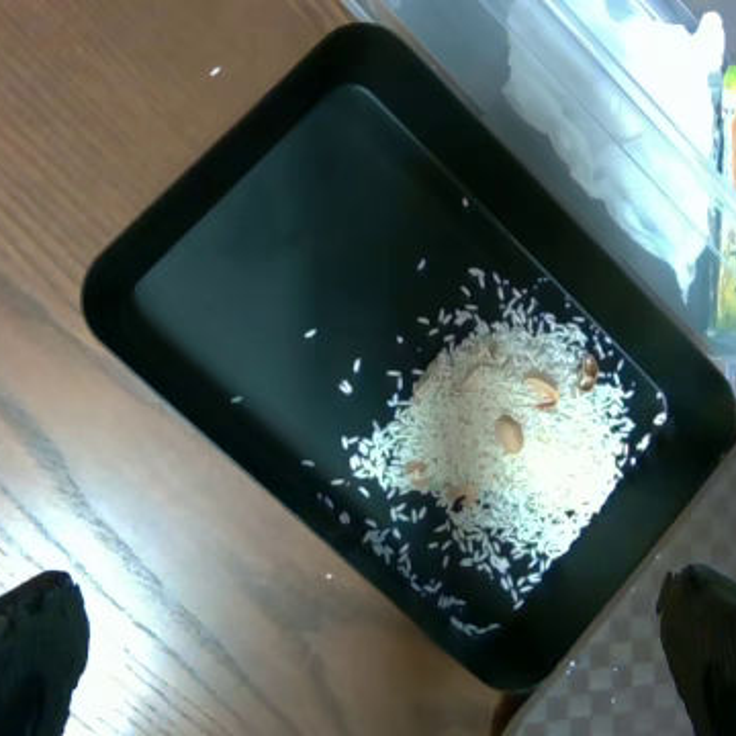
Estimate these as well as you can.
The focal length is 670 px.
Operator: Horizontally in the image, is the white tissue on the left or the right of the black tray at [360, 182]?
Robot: right
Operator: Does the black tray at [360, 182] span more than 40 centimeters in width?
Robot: nope
